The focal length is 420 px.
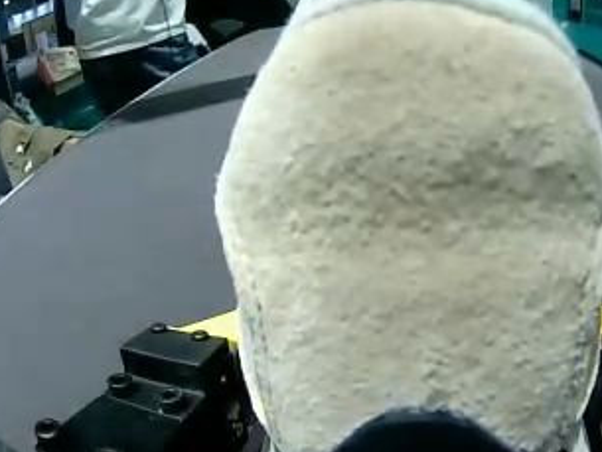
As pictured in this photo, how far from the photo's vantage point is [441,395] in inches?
2.23

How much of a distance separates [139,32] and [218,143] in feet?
3.24

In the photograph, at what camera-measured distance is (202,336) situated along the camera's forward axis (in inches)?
3.69

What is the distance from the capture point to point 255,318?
69 millimetres

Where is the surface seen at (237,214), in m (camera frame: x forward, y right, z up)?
(0.069, -0.011, 0.002)

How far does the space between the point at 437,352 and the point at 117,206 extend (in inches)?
10.55

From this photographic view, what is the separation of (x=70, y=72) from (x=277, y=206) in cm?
243.5

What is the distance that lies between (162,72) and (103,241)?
3.550ft

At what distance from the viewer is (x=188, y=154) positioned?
13.03 inches

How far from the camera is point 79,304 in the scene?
0.20m

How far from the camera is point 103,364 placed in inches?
6.36

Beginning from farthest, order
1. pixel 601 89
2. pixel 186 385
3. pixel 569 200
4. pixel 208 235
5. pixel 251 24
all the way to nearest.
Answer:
pixel 251 24
pixel 601 89
pixel 208 235
pixel 186 385
pixel 569 200

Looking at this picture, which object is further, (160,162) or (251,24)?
(251,24)

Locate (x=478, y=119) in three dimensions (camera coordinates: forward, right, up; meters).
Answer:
(0.053, 0.024, 0.015)

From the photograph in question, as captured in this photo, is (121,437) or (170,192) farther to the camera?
(170,192)

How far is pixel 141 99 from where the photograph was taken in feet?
1.75

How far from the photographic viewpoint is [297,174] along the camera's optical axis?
0.06 metres

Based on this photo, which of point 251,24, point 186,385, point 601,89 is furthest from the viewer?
point 251,24

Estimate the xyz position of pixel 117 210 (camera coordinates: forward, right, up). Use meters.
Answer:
(0.272, -0.129, 0.006)

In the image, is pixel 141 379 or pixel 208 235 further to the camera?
pixel 208 235

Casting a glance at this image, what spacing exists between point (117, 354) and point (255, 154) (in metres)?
0.14

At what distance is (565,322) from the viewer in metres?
0.06
